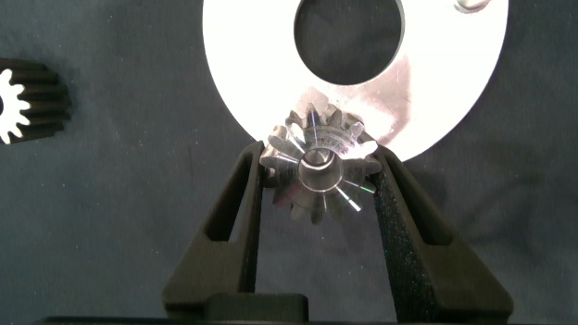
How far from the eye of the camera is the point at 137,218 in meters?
0.179

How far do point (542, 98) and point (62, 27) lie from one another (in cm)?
24.3

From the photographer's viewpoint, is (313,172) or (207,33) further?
(207,33)

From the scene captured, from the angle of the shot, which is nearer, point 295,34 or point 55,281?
point 295,34

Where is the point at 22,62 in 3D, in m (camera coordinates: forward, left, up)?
(0.149, 0.133, 0.050)

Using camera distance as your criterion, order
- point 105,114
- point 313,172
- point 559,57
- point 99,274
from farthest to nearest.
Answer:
point 99,274 → point 105,114 → point 559,57 → point 313,172

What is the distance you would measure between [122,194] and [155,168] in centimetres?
2.8

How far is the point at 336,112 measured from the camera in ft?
0.356

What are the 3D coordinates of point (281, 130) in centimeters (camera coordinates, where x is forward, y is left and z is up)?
(10.9, 0.3, 1.2)

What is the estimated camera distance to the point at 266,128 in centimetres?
14.9

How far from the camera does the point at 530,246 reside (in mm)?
164

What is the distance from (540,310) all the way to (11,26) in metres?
0.332

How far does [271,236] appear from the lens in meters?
0.175

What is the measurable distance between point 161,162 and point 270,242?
76 millimetres

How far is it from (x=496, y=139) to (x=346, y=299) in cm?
12.2

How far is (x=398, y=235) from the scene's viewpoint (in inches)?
3.47

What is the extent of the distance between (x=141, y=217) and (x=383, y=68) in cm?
15.9

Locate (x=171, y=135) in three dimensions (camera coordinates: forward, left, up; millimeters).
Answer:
(163, 64, 15)

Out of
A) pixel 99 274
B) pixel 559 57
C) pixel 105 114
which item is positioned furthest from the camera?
pixel 99 274

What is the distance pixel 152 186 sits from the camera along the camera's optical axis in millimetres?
173

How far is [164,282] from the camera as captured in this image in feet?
0.623

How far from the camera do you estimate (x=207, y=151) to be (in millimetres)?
164
